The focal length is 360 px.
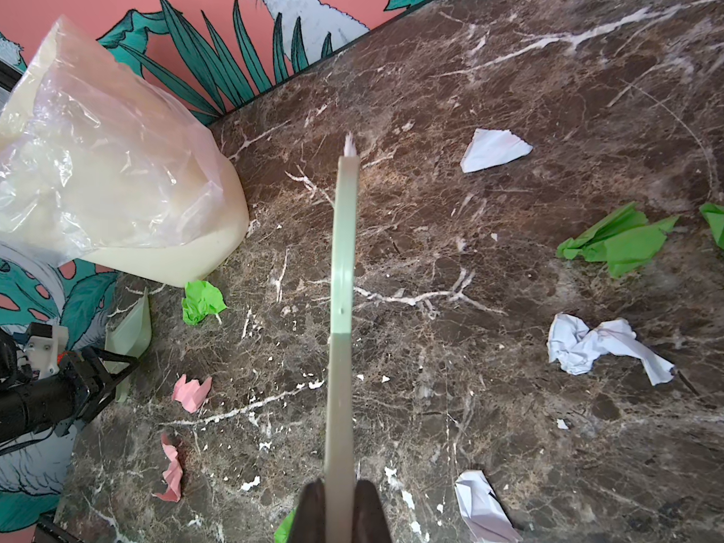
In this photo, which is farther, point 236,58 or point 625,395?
point 236,58

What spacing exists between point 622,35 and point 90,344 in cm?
94.5

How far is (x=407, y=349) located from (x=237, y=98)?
0.589m

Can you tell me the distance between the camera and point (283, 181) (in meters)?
0.534

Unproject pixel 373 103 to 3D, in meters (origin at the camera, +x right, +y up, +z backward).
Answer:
(0.013, 0.203, -0.487)

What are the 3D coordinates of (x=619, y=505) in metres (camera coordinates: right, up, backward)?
(0.170, -0.146, -0.243)

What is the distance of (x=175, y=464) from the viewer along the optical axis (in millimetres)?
439

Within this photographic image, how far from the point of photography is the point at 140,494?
47.8 cm

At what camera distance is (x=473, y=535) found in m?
0.273

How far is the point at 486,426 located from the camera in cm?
29.7

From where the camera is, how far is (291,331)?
43.4cm

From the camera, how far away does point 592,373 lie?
0.276 metres

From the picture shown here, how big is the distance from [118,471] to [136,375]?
140 mm

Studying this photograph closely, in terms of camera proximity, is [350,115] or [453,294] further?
[350,115]

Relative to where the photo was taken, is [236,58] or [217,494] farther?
[236,58]

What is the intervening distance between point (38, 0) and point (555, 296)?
816 mm

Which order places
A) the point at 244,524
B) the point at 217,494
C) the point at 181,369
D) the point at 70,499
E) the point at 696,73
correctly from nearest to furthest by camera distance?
the point at 696,73
the point at 244,524
the point at 217,494
the point at 181,369
the point at 70,499

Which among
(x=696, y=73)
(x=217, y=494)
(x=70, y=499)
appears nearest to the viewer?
(x=696, y=73)

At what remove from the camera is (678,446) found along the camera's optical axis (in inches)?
9.45

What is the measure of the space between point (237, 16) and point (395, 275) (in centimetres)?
46.8

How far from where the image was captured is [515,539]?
26.1cm

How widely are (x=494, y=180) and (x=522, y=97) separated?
0.085m

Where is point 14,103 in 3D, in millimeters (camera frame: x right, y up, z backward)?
(-460, 208, -454)
